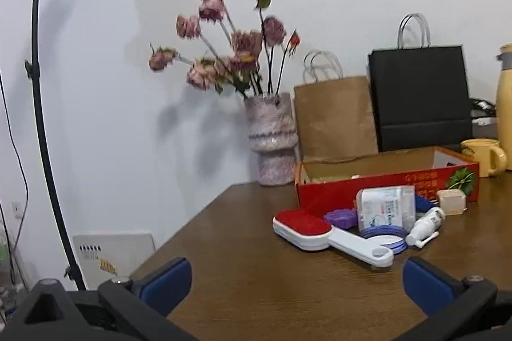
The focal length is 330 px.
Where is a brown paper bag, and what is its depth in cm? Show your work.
Pixel: (334, 109)
Edge pixels: (295, 110), (370, 100)
Apparent size = sqrt((370 - 295)^2 + (110 - 100)^2) = 76 px
Physical size ≈ 20.6 cm
Depth = focal length * physical size / apparent size = 330 * 20.6 / 76 = 89.4 cm
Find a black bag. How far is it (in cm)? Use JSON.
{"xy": [417, 87], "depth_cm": 78.6}
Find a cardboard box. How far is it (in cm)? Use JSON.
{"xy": [326, 187], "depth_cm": 53.9}
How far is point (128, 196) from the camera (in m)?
1.064
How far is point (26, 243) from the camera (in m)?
1.188
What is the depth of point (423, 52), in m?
0.767
